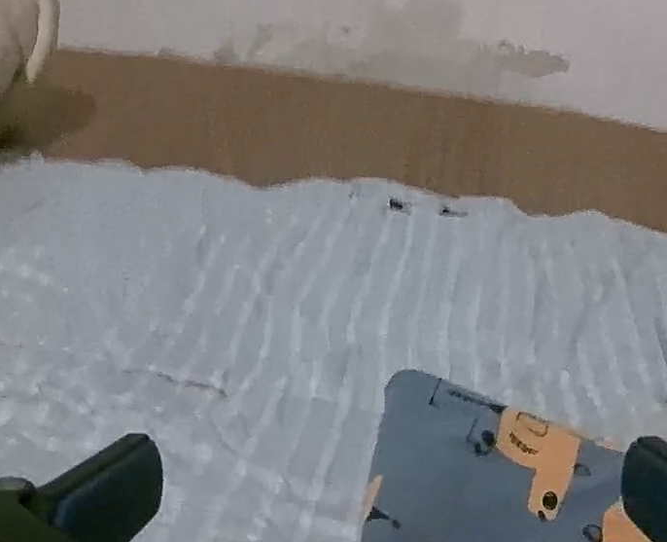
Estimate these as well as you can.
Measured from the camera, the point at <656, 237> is 59.1cm away.
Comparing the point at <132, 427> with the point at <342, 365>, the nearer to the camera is the point at <132, 427>.
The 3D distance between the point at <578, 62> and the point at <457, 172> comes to 56.5cm.
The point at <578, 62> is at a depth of 130.9cm.
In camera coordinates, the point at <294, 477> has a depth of 32.6cm.
